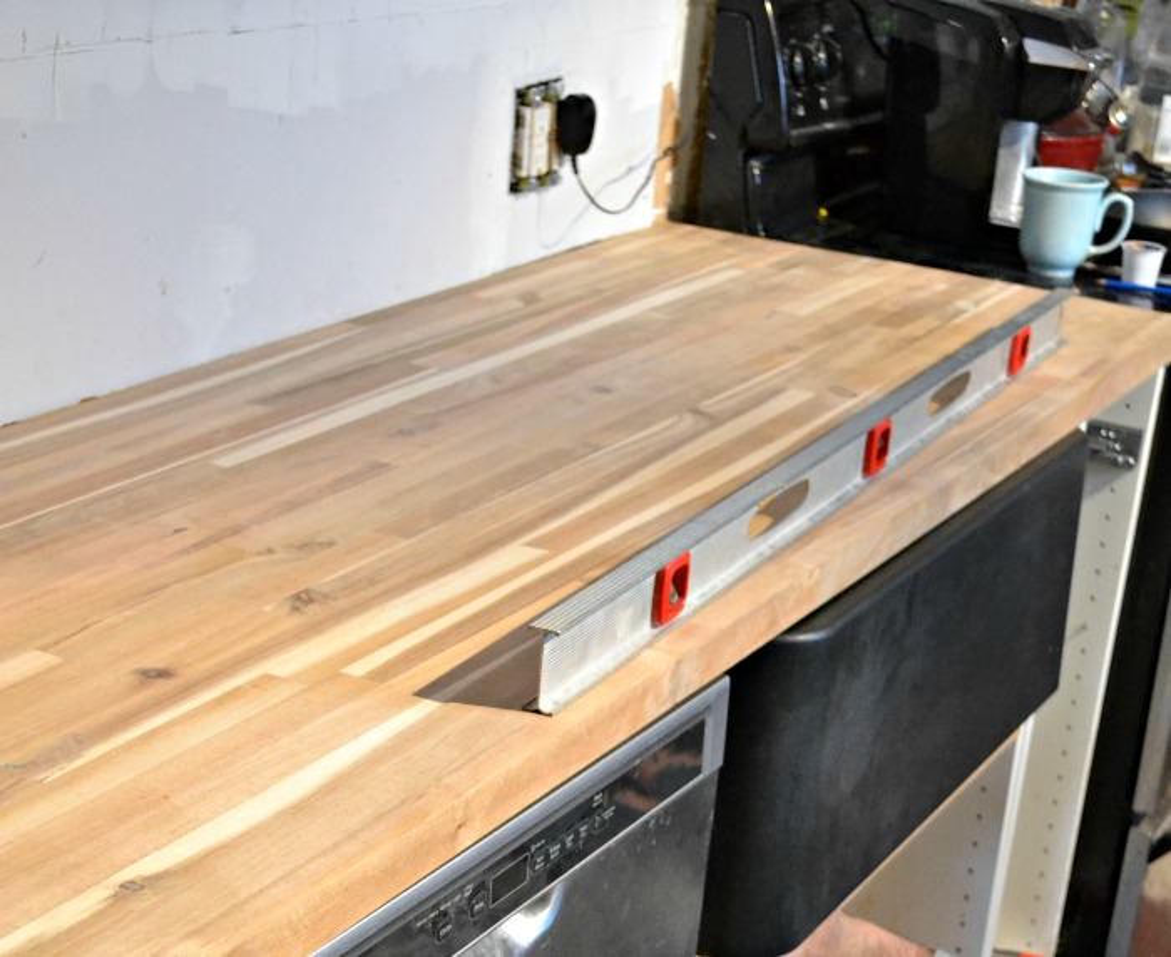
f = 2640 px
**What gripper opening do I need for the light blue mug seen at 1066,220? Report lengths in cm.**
11.1 cm

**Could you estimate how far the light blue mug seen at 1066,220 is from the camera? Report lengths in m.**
2.503 m from the camera.

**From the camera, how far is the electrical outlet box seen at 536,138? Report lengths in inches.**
93.4 in, roughly.

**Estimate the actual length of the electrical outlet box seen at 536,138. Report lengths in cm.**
It's about 10.0 cm long.

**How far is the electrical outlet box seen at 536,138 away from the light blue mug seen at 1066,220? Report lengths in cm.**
roughly 52.0 cm

